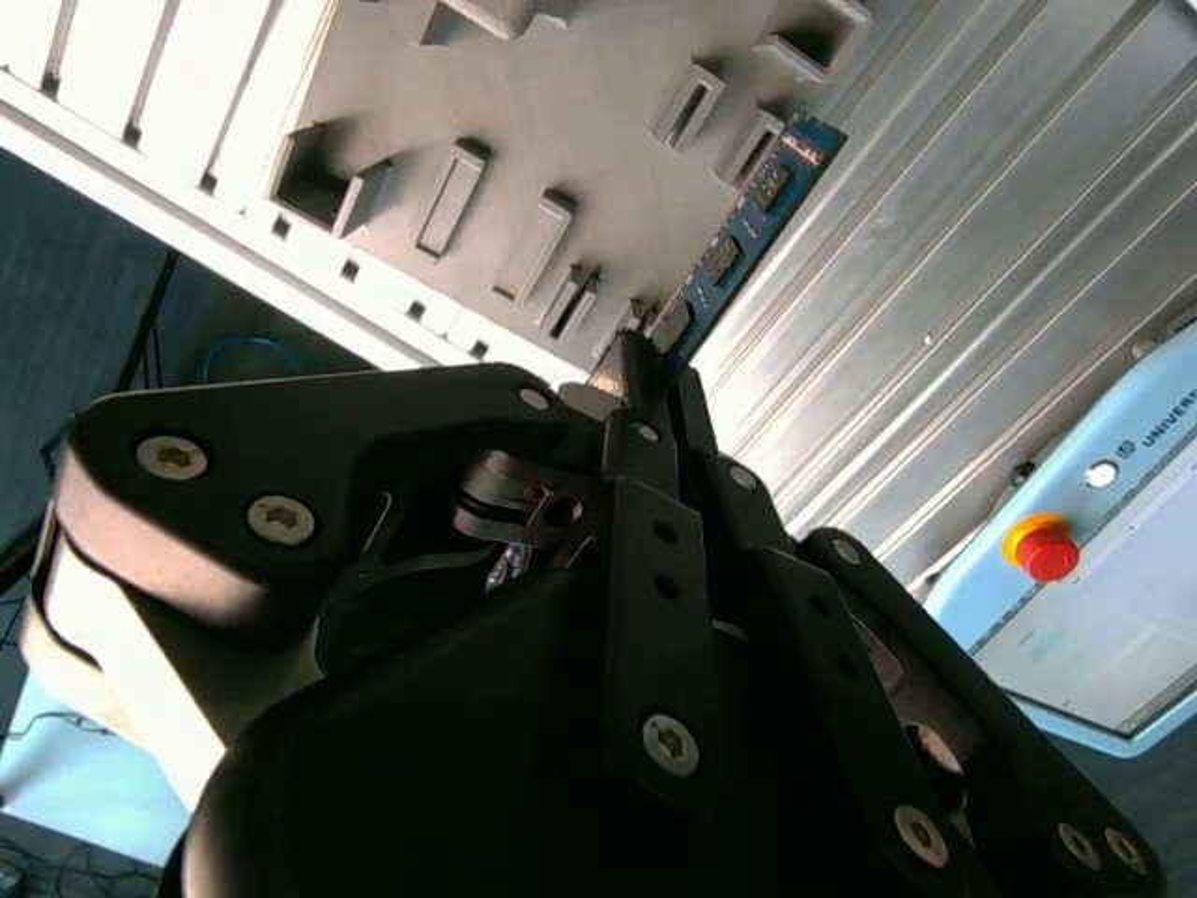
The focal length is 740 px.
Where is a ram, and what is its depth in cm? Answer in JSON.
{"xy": [752, 223], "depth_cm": 14.9}
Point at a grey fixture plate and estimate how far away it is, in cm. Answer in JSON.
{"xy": [545, 113], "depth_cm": 34.4}
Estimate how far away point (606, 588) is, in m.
0.085
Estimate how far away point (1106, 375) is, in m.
0.405
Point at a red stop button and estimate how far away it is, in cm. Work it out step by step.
Pixel: (1046, 547)
Edges: (1029, 517), (1051, 583)
Size in the image = sqrt((1051 - 1029)^2 + (583 - 517)^2) = 70 px
True size: about 3.7 cm
Distance = focal length * true size / size in the image = 740 * 3.7 / 70 = 39.1 cm
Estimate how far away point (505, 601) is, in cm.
8.3
